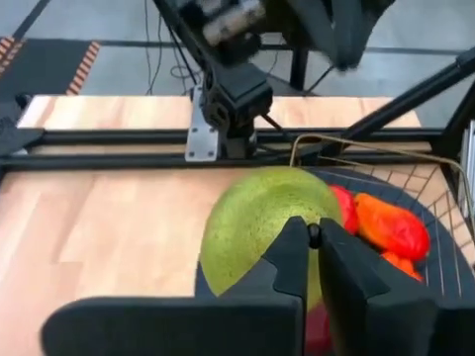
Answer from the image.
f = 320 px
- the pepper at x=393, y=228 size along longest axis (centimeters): 9.7
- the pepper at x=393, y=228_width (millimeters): 59
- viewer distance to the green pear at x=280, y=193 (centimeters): 14.4
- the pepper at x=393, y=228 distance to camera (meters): 0.406
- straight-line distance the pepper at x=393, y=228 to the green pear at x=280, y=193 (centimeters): 30.3
